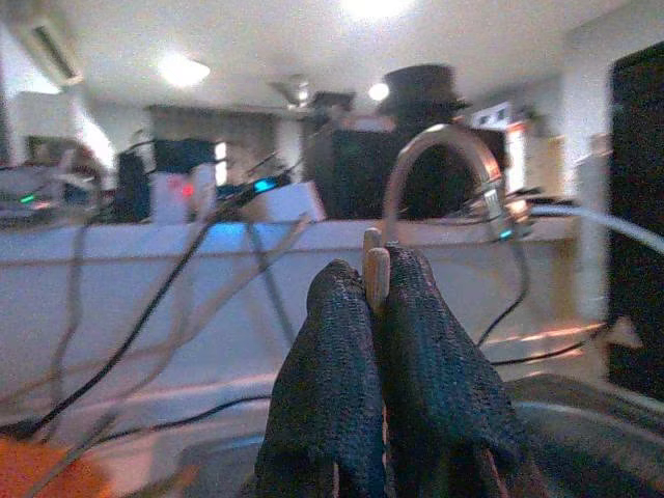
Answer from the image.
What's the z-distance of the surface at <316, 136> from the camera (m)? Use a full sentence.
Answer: In this image, the depth of the surface at <316, 136> is roughly 0.720 m.
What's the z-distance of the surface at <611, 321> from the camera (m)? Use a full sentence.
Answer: In this image, the depth of the surface at <611, 321> is roughly 0.557 m.
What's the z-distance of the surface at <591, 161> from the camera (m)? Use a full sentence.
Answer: In this image, the depth of the surface at <591, 161> is roughly 0.566 m.
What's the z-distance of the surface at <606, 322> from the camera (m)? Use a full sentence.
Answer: In this image, the depth of the surface at <606, 322> is roughly 0.567 m.
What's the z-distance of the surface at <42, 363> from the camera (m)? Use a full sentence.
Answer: In this image, the depth of the surface at <42, 363> is roughly 0.415 m.
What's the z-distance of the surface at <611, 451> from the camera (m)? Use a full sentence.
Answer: In this image, the depth of the surface at <611, 451> is roughly 0.476 m.
